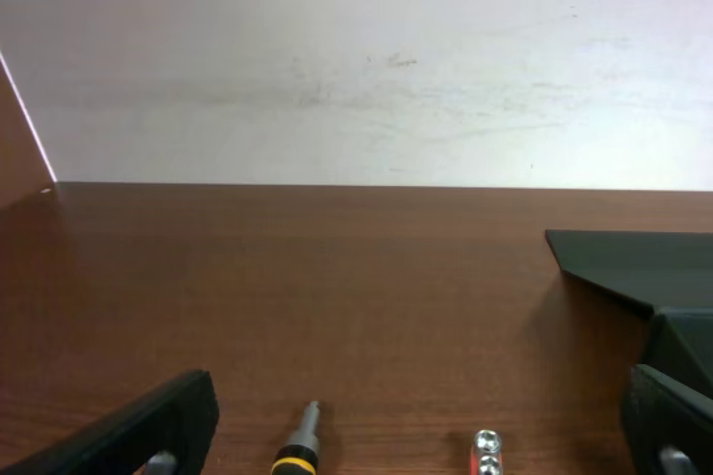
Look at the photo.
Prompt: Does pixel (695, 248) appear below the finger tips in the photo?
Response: No.

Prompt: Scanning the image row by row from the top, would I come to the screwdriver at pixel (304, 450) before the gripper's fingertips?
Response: No.

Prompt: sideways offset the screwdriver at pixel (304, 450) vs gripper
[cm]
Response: About 6.6 centimeters to the left, I think.

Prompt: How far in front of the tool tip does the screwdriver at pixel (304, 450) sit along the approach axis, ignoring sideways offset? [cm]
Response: 9.4 centimeters from the fingertips.

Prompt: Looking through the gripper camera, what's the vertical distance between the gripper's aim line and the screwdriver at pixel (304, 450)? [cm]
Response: Looks like 14.3 centimeters down.

